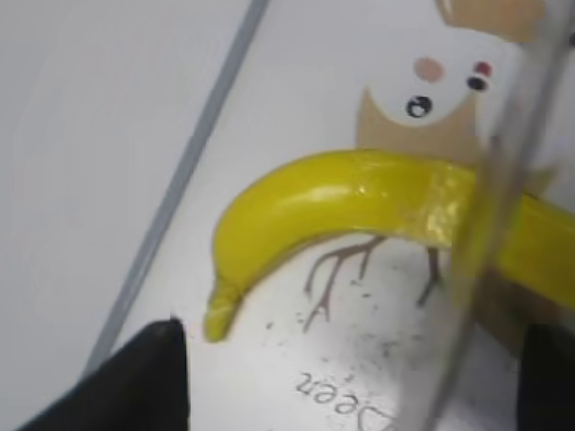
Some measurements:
**At what distance from the camera does the blade at column 511, row 148 appear, in m? Digits only.**
0.299

**In this picture, how far from the camera is the spot at pixel column 68, row 197, in m? Digits only.**
0.338

**Estimate the true distance between the spot at pixel column 533, row 109 and the blade at column 511, row 148. Answer in m. Digits only.**
0.019

**The spot at pixel column 113, row 295 is how far from the camera, in m? Digits only.**
0.326

**What depth does the camera see the spot at pixel column 90, row 354 at, in m? Digits only.**
0.325

**which one closer to camera, the spot at pixel column 487, row 274 or the spot at pixel column 232, row 19?**
spot at pixel column 487, row 274

**I need the actual distance from the spot at pixel column 90, row 354 to the spot at pixel column 232, row 19, not the on-screen one. Answer in m. Digits only.**
0.161

**Is the spot at pixel column 533, row 109 less than 0.2 m out from the lens?**
Nope

